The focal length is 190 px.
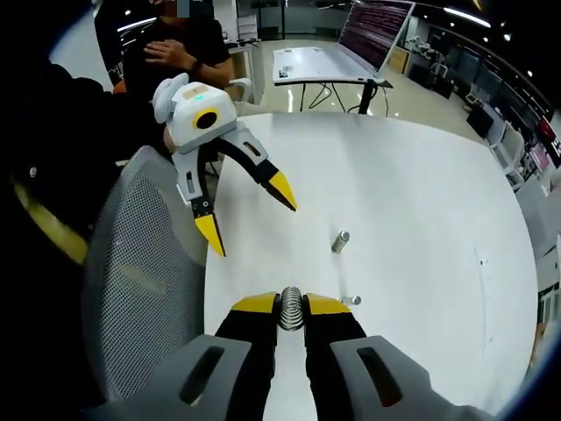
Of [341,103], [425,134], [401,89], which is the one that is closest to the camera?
[425,134]

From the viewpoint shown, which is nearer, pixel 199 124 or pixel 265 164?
pixel 199 124

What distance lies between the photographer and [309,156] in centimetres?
38.4

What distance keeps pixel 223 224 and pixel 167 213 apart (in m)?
0.101

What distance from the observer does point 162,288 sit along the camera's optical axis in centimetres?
21.1

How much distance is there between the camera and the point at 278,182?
0.698 feet

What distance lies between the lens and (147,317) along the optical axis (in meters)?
0.170

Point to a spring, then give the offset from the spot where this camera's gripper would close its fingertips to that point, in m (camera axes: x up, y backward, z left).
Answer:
[289, 307], offset (0.004, 0.020, 0.003)

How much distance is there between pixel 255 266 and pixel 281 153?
24.7 cm

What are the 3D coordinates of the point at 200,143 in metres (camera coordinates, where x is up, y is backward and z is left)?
(0.080, -0.182, 0.099)

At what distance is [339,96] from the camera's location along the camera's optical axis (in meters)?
1.978

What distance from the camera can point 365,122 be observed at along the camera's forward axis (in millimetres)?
455

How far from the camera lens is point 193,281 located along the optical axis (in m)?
0.276

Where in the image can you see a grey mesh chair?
(141, 290)

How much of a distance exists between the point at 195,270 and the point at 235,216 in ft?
0.403

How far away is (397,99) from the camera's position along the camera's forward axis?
2.046 metres

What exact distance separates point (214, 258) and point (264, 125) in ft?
1.153

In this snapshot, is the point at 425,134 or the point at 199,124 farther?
the point at 425,134

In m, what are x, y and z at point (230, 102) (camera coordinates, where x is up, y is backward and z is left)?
(0.114, -0.158, 0.059)
